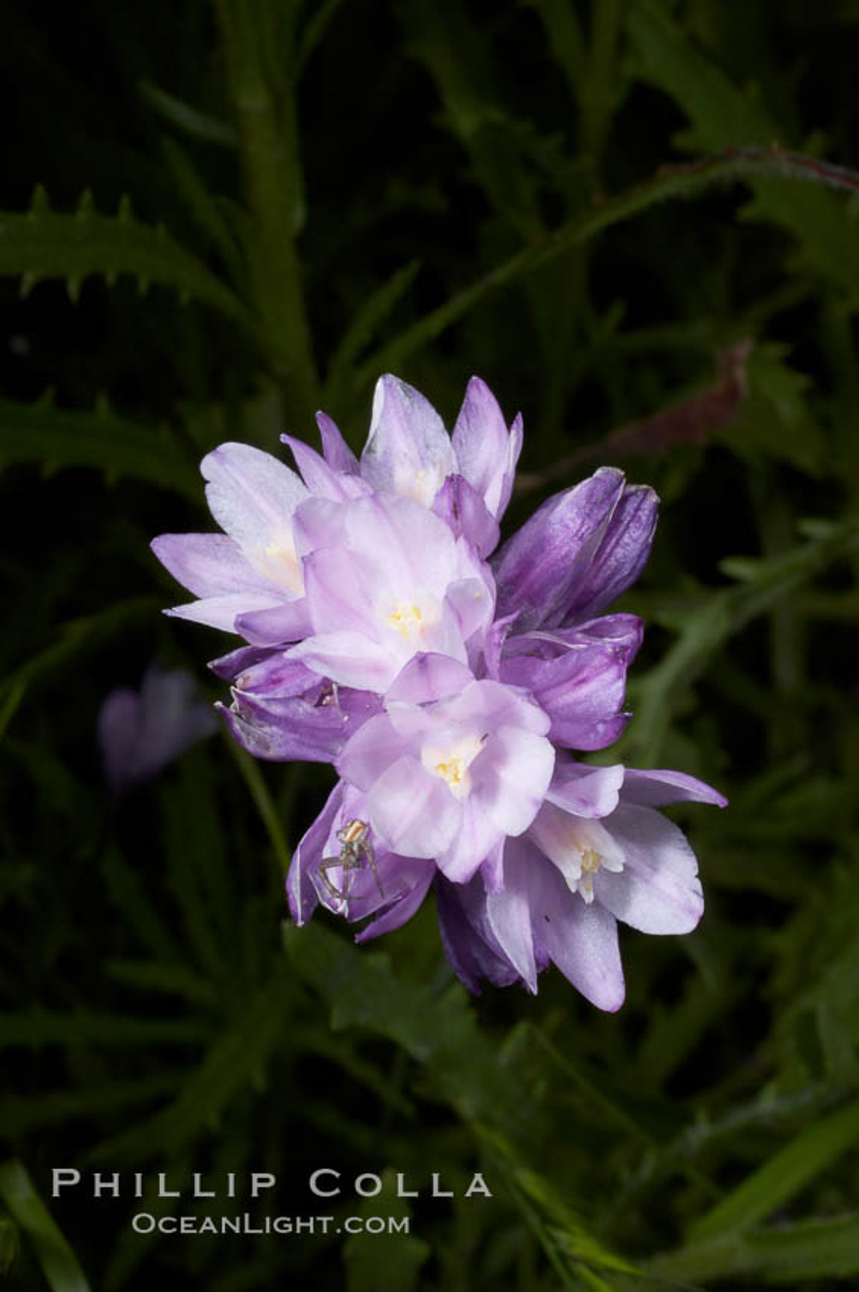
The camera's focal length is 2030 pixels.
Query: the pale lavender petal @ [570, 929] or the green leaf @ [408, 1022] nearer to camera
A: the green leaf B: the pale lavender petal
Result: B
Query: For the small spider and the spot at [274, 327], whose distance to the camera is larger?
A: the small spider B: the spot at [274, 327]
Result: B
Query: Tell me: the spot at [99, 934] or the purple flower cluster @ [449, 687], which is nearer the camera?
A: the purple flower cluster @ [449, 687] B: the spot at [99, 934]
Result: A
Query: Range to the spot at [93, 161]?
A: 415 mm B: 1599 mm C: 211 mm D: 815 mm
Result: C
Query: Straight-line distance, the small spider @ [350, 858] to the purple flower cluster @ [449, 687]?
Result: 13 mm
